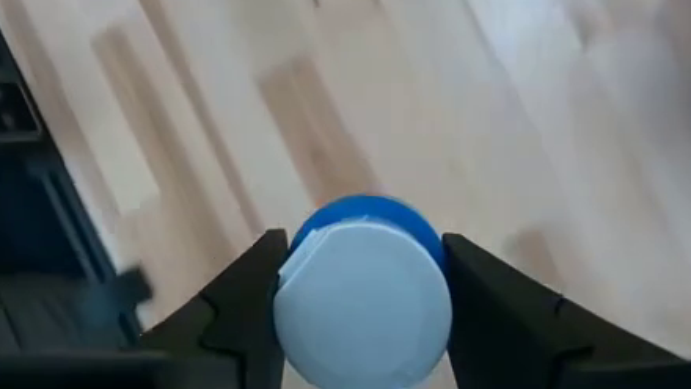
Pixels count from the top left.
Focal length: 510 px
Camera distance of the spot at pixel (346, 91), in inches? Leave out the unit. 11.9
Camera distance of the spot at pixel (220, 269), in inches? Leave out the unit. 12.8
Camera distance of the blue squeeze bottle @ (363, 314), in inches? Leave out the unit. 3.0
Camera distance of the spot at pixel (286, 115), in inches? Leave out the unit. 12.2
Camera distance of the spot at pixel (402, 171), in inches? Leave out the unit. 12.0
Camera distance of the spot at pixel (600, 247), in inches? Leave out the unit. 11.7
